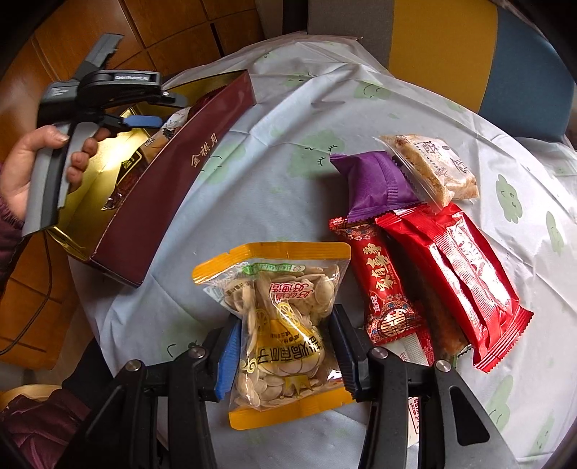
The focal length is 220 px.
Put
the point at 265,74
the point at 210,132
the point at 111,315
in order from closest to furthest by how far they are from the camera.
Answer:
the point at 111,315 < the point at 210,132 < the point at 265,74

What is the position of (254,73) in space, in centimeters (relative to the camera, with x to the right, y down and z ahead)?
(-5.9, -32.8, 30.7)

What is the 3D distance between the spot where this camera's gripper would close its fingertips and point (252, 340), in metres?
0.041

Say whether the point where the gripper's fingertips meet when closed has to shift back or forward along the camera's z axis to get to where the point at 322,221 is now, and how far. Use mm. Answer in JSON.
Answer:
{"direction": "forward", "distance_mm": 22}

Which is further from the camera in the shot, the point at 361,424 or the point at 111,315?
the point at 111,315

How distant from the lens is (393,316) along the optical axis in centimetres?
10.6

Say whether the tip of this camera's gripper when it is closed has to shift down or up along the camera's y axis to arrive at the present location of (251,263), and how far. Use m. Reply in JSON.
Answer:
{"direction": "up", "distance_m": 0.032}

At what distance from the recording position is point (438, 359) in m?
0.098

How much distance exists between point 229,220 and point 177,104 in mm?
172

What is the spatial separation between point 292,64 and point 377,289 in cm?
41.8

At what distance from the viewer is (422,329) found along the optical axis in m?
0.103

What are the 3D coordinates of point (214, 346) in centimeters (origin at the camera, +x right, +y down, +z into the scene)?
(-2.9, 3.8, 8.0)

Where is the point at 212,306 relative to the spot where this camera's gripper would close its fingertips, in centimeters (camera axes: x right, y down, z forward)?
(-5.0, -0.1, 0.6)

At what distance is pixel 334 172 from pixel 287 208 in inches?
1.99

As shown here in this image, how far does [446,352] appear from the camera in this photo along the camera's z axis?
9.5cm

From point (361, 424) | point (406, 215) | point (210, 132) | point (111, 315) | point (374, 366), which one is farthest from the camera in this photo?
point (210, 132)

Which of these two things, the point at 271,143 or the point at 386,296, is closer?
the point at 386,296

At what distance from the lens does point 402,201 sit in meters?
0.130

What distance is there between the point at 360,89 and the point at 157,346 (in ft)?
1.163

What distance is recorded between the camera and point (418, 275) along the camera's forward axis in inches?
4.34

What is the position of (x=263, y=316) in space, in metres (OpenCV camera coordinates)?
(-0.010, 0.028, 0.094)

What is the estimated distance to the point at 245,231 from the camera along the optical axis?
0.514ft

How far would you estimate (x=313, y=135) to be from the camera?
7.58 inches

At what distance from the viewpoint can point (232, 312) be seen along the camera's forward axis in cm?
9.7

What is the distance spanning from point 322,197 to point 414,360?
0.126 metres

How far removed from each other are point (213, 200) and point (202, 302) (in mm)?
89
